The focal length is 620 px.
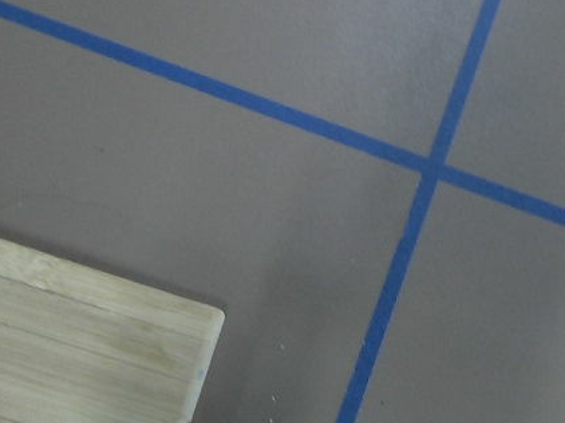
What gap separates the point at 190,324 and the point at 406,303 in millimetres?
129

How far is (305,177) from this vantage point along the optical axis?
39.7cm

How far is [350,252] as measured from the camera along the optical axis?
0.38 meters

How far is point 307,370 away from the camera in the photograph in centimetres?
36.3

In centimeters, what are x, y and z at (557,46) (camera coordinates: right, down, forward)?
(18.9, -11.4, 41.5)

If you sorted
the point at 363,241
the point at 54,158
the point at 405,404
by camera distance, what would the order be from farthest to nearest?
the point at 54,158, the point at 363,241, the point at 405,404

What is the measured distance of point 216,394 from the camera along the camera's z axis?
1.181ft

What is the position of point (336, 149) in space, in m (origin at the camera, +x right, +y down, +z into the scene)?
(0.035, -0.040, 0.402)

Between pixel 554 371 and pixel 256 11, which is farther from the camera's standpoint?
pixel 256 11

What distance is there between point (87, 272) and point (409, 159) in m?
0.21

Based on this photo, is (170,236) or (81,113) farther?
(81,113)

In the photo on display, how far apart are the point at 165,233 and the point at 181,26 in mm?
145

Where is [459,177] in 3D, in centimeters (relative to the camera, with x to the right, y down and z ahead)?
(11.5, -2.2, 39.2)

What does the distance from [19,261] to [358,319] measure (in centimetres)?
20.0

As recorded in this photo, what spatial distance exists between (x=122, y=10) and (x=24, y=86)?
3.23 inches

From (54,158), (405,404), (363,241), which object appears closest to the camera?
(405,404)

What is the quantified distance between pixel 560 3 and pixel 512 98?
83 mm

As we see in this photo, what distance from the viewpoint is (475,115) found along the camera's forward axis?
40.4cm

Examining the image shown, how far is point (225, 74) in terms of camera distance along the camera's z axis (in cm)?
42.0

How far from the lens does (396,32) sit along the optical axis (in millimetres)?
424

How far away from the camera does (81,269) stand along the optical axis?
368 mm

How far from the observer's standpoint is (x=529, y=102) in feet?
1.33

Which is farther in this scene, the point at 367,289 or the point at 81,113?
the point at 81,113
